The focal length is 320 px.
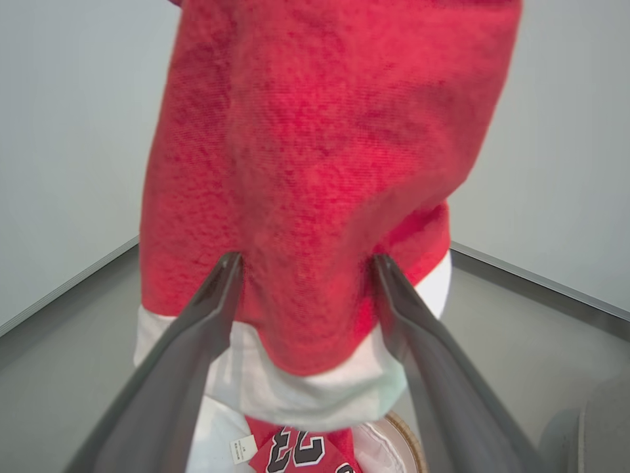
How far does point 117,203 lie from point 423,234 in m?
0.586

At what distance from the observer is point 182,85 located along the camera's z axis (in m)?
0.084

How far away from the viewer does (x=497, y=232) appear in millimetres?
613

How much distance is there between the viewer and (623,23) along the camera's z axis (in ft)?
1.255

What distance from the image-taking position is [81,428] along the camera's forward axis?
431 mm

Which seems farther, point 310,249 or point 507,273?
point 507,273

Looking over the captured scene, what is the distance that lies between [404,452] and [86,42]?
0.644 metres

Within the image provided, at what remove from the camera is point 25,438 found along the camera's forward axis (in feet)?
1.355

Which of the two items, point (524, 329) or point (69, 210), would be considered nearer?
point (69, 210)

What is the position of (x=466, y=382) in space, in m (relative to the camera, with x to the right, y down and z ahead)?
(0.030, 0.029, 0.066)

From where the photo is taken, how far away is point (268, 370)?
117 millimetres

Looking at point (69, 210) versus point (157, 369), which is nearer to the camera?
point (157, 369)

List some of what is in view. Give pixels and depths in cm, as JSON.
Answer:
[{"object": "basket", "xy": [407, 438], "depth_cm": 33.3}]

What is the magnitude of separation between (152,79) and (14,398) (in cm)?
55.3

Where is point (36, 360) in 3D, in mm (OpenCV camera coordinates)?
(-467, 209, 497)

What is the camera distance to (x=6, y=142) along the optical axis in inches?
14.78

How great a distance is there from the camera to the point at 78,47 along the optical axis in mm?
404

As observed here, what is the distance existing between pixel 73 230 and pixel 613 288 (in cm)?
91.4
